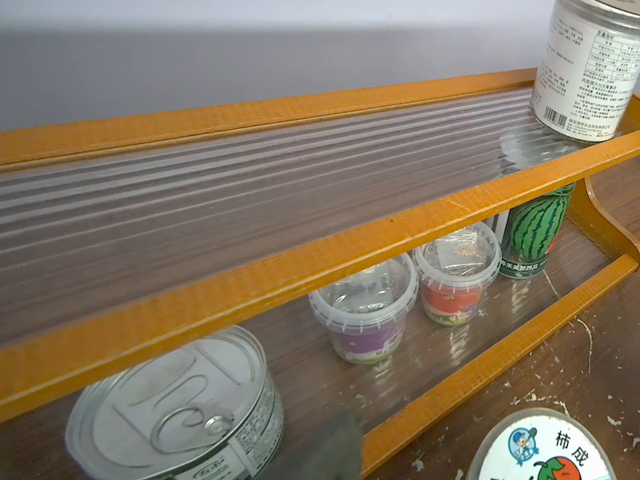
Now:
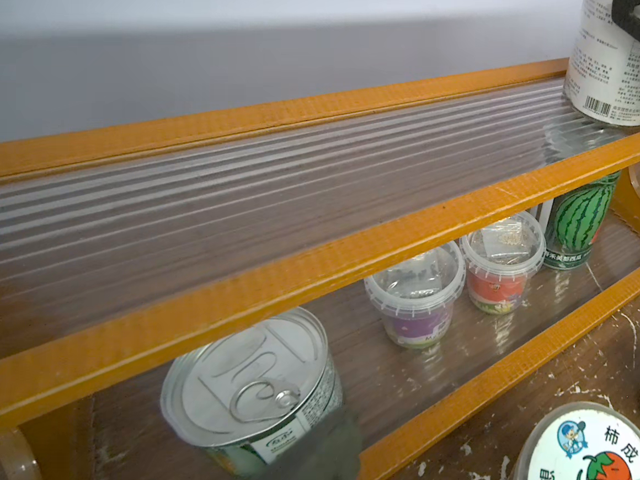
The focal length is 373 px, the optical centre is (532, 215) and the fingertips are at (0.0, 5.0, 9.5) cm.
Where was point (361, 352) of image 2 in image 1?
[304, 370]
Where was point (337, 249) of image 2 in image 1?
[274, 265]
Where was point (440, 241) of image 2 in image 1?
[392, 253]
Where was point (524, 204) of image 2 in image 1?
[479, 215]
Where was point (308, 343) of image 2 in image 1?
[244, 363]
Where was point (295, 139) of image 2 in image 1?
[232, 147]
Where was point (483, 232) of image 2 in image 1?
[437, 242]
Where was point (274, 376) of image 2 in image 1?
[204, 400]
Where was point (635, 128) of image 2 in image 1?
[590, 142]
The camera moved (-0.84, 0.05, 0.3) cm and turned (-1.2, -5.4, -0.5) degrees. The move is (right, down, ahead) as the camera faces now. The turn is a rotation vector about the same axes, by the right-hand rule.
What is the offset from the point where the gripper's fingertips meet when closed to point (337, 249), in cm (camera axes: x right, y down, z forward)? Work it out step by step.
Same point in image 1: (274, 265)
Lens distortion: small
Without the rotation = (274, 265) rotated by (1.2, 5.4, 0.5) degrees = (323, 252)
Parallax in x = 323 - 337 = -14 px
Pixels from centre = 323 - 532 = -209 px
Depth = (focal length · move right - pixels from centre · move ahead) / parallax = (373 · (-0.84) - (-209) · 0.3) / (-14) = (-313.32 - (-62.7)) / (-14) = -250.62 / (-14) = 17.9 cm
Right of the camera = (x - centre x) · depth / focal length = (337 - 532) · 17.9 / 373 = -9.4 cm
Down from the camera = (y - centre y) · depth / focal length = (249 - 215) · 17.9 / 373 = 1.6 cm
Offset = (right, down, depth) - fingertips = (-9.4, 1.6, 17.9) - (0.0, 5.0, 9.5) = (-9.4, -3.4, 8.4) cm
If I closed now, would that point be between the fingertips? no
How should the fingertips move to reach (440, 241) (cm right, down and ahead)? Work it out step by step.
Same point in image 1: (392, 253)
Lens distortion: small
Without the rotation = (392, 253) rotated by (1.2, 5.4, 0.5) degrees = (431, 243)
Parallax in x = 431 - 440 = -9 px, too small to triangulate
Depth by eye ≈ 19.0 cm
Right of the camera = (x - centre x) · depth / focal length = (440 - 532) · 19.0 / 373 = -4.7 cm
Down from the camera = (y - centre y) · depth / focal length = (241 - 215) · 19.0 / 373 = 1.3 cm
Offset = (right, down, depth) - fingertips = (-4.7, 1.3, 19.0) - (0.0, 5.0, 9.5) = (-4.7, -3.7, 9.5) cm
If I closed now, would that point be between the fingertips? no
